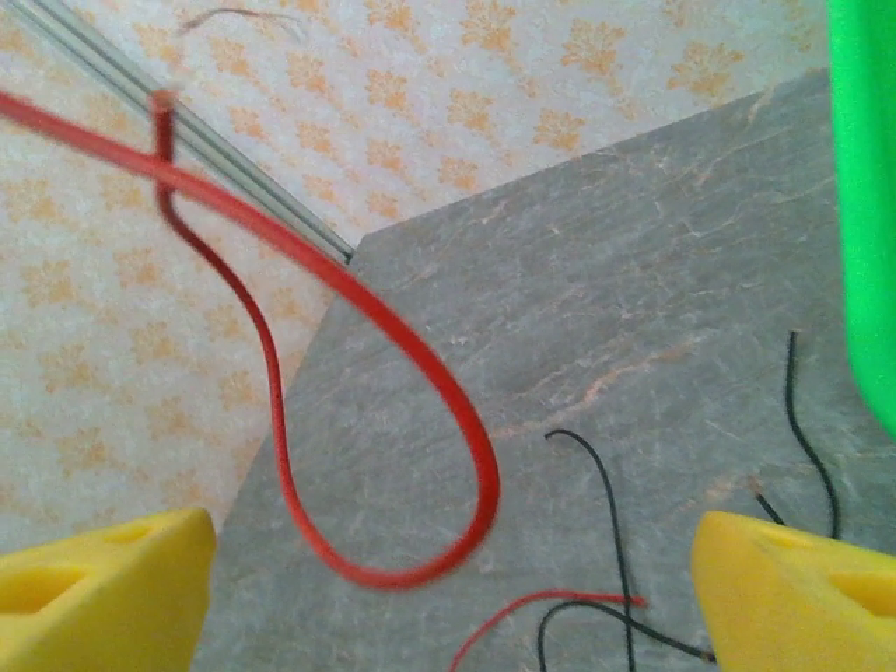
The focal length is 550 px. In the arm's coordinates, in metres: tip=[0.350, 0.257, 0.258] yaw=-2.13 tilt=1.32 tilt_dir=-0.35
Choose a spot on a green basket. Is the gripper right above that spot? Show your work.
Green basket: pixel (863, 24)
Spot straight below the gripper: below the image
Gap right in the image ≈ 0.171 m
Gap up in the image ≈ 0.286 m
Image right, in the arm's axes = (cos(yaw), sin(yaw)) = (cos(-2.13), sin(-2.13)) = (-0.531, -0.848)
Image up, in the arm's axes = (-sin(yaw), cos(yaw)) = (0.848, -0.531)
Move = gap right × image right + gap up × image up = 0.171 × (-0.531, -0.848) + 0.286 × (0.848, -0.531) = (0.152, -0.297) m
Goal = tip + move = (0.350, 0.257) + (0.152, -0.297) = (0.502, -0.040) m
Length of the move = √(0.152² + (-0.297)²) = 0.334 m
Lined up (within 0.02 m)? 0.334 ≥ 0.02, so no
